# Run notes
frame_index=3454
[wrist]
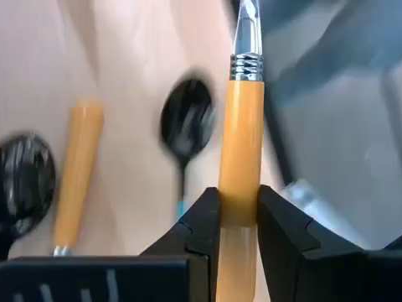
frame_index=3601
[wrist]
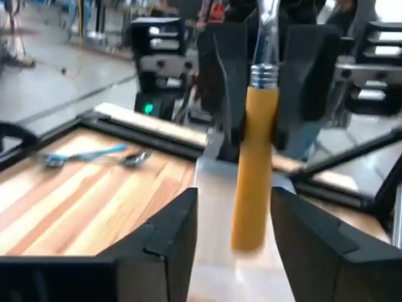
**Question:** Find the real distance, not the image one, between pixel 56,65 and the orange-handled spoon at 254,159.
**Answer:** 182.2 inches

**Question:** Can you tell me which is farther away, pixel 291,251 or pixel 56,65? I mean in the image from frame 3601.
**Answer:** Pixel 56,65

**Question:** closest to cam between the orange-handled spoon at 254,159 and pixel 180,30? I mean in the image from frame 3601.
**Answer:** The orange-handled spoon at 254,159

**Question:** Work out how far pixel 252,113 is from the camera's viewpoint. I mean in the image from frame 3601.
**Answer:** 4.8 inches

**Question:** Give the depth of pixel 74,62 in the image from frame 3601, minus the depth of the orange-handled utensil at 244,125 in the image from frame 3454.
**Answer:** 168.7 inches

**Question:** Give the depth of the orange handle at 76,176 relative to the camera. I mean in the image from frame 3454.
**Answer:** 7.2 inches

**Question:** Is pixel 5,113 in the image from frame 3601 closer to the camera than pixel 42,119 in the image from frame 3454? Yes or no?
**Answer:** No

